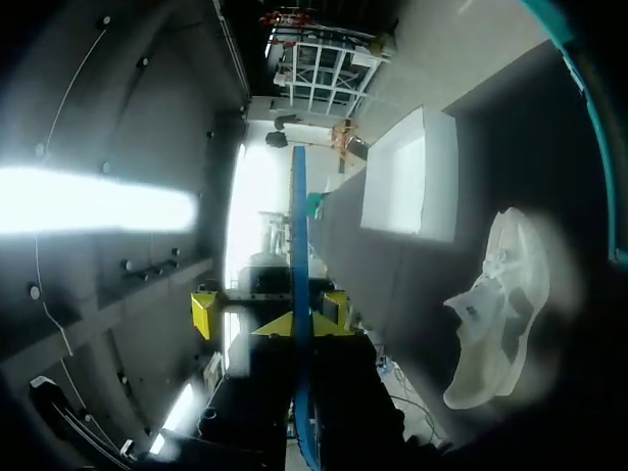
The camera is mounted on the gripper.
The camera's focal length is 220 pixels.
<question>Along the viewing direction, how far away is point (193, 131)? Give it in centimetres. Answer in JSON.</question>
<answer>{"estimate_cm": 315}</answer>
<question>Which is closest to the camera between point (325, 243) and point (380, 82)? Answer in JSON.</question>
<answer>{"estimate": "point (325, 243)"}</answer>
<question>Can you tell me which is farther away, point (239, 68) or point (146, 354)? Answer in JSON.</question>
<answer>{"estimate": "point (239, 68)"}</answer>
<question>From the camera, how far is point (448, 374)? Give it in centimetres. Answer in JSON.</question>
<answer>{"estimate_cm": 31}</answer>
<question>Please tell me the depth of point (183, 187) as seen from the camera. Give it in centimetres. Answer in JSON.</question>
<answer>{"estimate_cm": 338}</answer>
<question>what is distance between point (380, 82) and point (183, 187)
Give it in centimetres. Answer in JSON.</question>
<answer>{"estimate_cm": 394}</answer>
